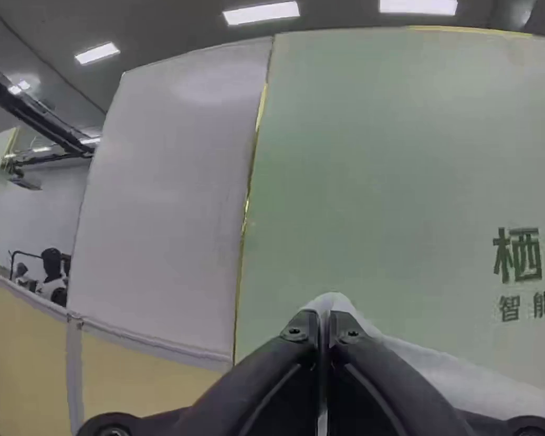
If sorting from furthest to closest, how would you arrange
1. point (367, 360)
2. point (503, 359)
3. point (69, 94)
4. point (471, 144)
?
1. point (69, 94)
2. point (471, 144)
3. point (503, 359)
4. point (367, 360)

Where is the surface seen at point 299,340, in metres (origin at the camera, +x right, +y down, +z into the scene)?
(0.008, 0.040, 0.092)

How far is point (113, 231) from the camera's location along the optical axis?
0.624 metres

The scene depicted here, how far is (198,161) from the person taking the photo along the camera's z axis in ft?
1.969

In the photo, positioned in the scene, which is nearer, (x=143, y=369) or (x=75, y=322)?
(x=143, y=369)

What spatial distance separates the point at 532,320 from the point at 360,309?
28.2 cm

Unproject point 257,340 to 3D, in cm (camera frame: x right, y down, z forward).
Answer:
(-2.9, 19.5, 45.5)

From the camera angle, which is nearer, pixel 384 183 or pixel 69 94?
pixel 384 183

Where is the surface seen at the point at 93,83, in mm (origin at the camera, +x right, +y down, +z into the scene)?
(-3699, -2514, 4964)

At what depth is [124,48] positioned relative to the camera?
4091 mm

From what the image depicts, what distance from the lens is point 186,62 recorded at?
719mm

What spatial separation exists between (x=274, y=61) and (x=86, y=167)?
20.792 feet

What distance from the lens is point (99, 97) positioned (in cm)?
541.8

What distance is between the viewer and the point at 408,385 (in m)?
0.063

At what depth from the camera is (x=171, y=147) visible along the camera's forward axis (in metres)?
0.637

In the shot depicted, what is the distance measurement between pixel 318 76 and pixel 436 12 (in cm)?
392.4

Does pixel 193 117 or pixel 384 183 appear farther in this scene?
pixel 193 117

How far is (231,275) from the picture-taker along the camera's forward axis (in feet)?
1.659

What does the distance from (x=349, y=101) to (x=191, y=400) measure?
62.3 centimetres

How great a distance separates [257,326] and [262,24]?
4182mm

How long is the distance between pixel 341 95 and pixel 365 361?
551 mm

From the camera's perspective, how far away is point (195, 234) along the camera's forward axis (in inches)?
21.74

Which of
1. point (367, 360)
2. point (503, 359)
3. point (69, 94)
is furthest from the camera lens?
point (69, 94)
